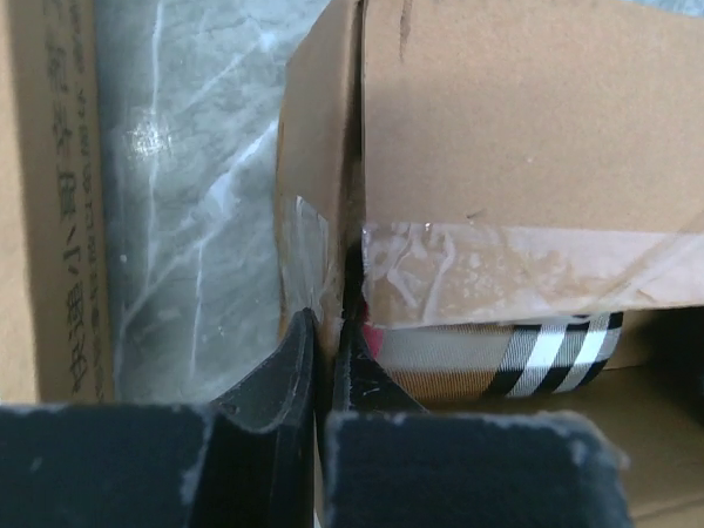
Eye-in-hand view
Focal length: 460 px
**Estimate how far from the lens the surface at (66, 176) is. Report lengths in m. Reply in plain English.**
The depth of the surface at (66, 176) is 0.124 meters.

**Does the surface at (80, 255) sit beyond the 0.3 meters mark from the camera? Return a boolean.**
false

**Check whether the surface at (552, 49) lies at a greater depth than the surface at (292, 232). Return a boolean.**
false

